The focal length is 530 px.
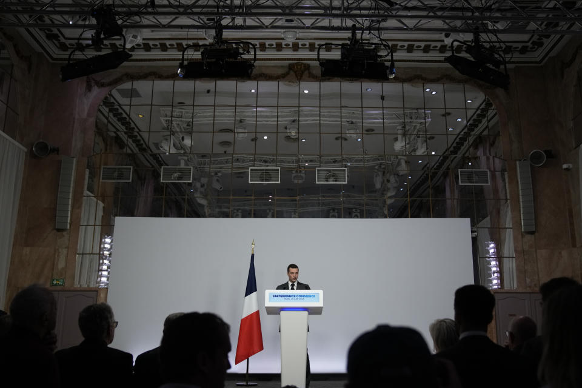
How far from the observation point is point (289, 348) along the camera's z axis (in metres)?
6.04

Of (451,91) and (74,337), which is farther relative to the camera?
(451,91)

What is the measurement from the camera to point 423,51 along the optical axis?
401 inches

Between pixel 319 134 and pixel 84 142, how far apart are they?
4546 mm

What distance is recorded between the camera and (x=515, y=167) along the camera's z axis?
9.90m

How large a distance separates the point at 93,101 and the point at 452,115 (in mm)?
7158

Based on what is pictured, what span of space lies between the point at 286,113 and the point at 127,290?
4455 mm

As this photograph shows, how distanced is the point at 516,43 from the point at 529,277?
4316 millimetres

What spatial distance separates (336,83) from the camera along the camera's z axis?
414 inches

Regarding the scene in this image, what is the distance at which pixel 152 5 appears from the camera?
7418 millimetres

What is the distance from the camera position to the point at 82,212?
9844 mm

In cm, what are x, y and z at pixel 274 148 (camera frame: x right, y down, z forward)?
(-32, -91, 1063)

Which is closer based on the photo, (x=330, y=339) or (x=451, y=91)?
(x=330, y=339)

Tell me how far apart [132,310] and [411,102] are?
21.6 feet

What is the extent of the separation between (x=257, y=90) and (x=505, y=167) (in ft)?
16.5

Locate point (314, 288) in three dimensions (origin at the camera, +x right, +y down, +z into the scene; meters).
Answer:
(0.42, 1.64, 9.16)

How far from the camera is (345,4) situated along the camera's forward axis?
8891 millimetres

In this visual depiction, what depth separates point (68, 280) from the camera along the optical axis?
30.8ft

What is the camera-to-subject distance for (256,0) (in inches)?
325

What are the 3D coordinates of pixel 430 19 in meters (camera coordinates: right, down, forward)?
(1.99, -2.50, 7.56)
